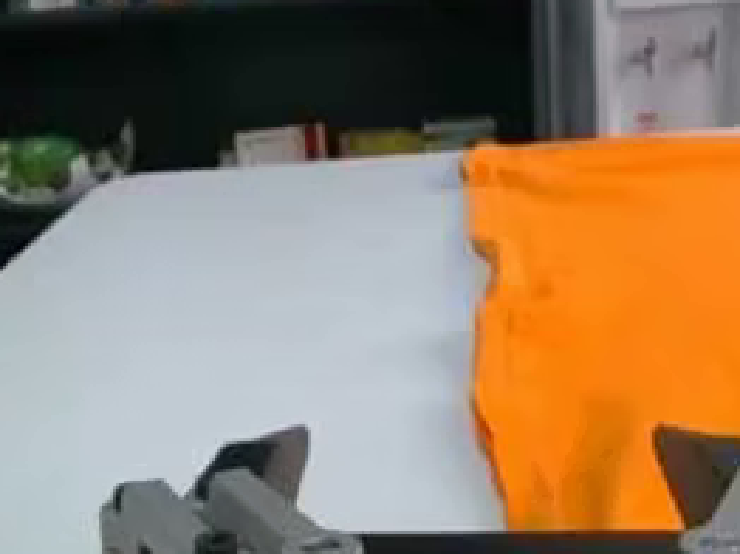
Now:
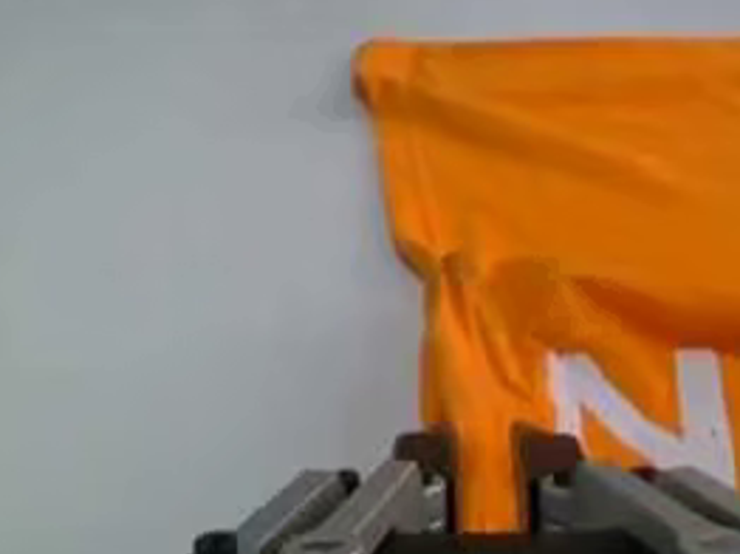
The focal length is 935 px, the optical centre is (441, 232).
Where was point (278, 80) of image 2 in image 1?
[454, 274]
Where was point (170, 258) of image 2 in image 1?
[341, 453]
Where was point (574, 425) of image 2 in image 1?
out of view
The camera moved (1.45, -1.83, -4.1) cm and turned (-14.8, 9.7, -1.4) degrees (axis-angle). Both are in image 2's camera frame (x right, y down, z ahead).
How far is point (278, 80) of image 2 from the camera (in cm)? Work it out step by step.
Match in image 1: (454, 274)
Lens distortion: small
Corrected for the turn = (454, 274) rotated by (14.8, -9.7, 1.4) degrees = (294, 26)
Disparity in y = 26 - 80 = -54 px
Pixels from centre = 26 - 232 = -206 px
Depth = (focal length * move down - pixels from centre * move ahead) / disparity = (935 * (-1.83) - (-206) * (-4.1)) / (-54) = (-1711.05 - 844.6) / (-54) = -2555.65 / (-54) = 47.3 cm
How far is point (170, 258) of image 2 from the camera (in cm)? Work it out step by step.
Match in image 1: (341, 453)
Lens distortion: small
Corrected for the turn = (341, 453) rotated by (14.8, -9.7, 1.4) degrees = (178, 206)
Disparity in y = 206 - 258 = -52 px
Pixels from centre = 206 - 232 = -26 px
Depth = (focal length * move down - pixels from centre * move ahead) / disparity = (935 * (-1.83) - (-26) * (-4.1)) / (-52) = (-1711.05 - 106.6) / (-52) = -1817.65 / (-52) = 35.0 cm
